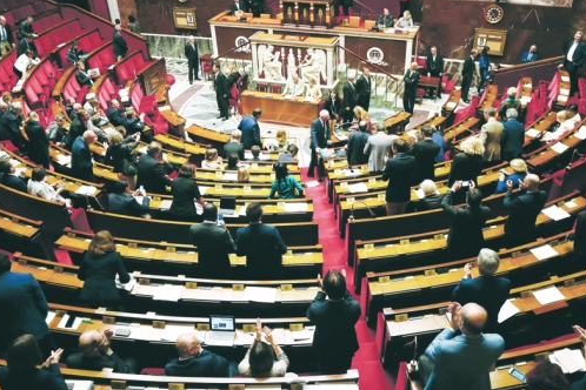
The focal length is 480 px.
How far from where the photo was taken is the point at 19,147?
7848 mm

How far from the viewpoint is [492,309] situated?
11.6 ft

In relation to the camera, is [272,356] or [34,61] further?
[34,61]

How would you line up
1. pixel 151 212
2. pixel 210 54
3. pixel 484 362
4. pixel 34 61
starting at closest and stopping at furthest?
pixel 484 362
pixel 151 212
pixel 34 61
pixel 210 54

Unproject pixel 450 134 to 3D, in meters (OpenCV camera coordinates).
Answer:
(2.72, -1.05, 8.14)

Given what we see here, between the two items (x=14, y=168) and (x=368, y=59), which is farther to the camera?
(x=368, y=59)

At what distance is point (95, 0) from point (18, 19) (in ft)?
11.5

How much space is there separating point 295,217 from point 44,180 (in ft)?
10.1

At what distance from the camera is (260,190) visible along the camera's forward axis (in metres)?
6.36

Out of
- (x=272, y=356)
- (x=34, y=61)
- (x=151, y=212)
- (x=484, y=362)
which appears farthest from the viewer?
(x=34, y=61)

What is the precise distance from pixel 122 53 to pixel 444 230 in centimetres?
1052

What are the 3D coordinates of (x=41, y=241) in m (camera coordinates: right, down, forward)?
(-2.69, 0.50, 5.18)

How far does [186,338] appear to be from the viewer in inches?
129

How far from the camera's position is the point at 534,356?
11.3 ft

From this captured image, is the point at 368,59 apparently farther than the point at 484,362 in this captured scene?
Yes

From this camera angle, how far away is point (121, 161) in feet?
21.1

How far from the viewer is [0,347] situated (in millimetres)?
4022

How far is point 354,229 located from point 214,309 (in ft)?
6.01

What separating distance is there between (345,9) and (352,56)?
1642 mm

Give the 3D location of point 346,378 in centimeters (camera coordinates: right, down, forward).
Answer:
(38, 130, 338)

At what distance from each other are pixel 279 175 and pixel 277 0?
1040 cm

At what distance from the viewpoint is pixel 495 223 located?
5.18 meters

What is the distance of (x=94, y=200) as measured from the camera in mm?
5968
